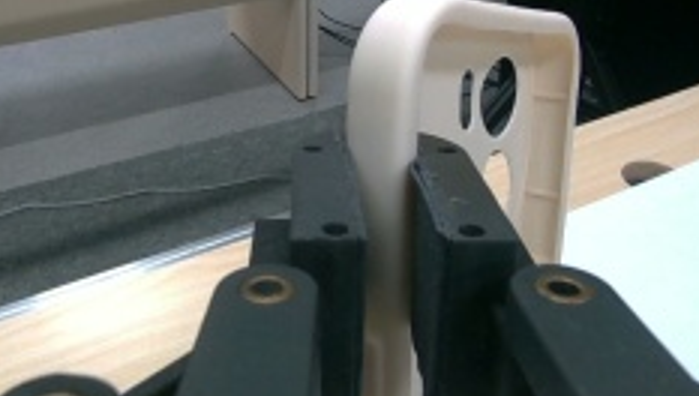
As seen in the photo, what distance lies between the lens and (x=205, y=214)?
149.0 centimetres

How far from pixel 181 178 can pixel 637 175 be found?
1.242 m

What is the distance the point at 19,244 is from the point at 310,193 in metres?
1.486

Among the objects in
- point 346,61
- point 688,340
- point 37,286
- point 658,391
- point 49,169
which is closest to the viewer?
point 658,391

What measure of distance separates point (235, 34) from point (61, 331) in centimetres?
197.0

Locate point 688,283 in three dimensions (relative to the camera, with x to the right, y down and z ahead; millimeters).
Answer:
(202, 50, 403)

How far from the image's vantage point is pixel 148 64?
2.054 metres

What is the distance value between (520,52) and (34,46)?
231.4 cm

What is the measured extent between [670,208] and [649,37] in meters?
1.087

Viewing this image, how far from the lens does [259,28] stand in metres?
1.999

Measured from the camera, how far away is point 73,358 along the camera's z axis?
0.371 metres

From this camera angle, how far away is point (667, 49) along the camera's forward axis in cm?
136.8

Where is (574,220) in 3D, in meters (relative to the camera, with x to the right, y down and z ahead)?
(0.150, 0.014, 0.444)

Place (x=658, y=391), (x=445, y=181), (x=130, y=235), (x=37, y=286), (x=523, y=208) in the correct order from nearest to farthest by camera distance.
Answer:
(x=658, y=391)
(x=445, y=181)
(x=523, y=208)
(x=37, y=286)
(x=130, y=235)

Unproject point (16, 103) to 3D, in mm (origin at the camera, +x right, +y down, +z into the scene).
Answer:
(-980, -277, 1851)

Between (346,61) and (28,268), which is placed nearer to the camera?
(28,268)

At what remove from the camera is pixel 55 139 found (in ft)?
5.601

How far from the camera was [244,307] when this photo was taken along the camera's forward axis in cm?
6.9

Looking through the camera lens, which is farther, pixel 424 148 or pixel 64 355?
pixel 64 355

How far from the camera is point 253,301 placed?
0.069m

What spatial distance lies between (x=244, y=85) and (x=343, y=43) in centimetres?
39.4

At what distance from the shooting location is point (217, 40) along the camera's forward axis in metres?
2.208

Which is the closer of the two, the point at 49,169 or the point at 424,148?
the point at 424,148
